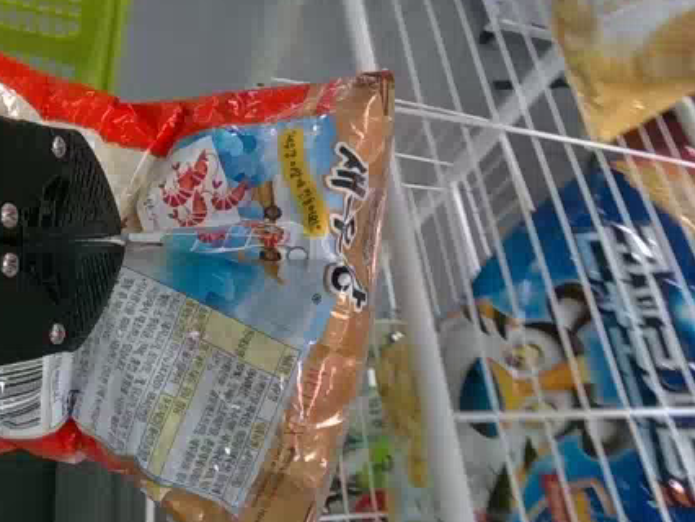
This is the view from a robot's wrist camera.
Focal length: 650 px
From the lens, the spot at (61, 258) is about 0.149 m away.
The distance separating the spot at (61, 258) and the spot at (54, 252) is roughly 0.003 m.
The distance between the camera and the spot at (64, 279) comes out to 0.150 m.
From the viewpoint of this photo, the spot at (495, 402) is 0.437 m away.
Between the spot at (54, 178) and the spot at (584, 185), the distance is 0.375 m.
From the lens, the spot at (54, 178) is about 0.147 m away.
From the viewpoint of this photo, the spot at (54, 252) is 0.146 m away.
In camera coordinates, the spot at (597, 297) has a depth of 0.414 m.
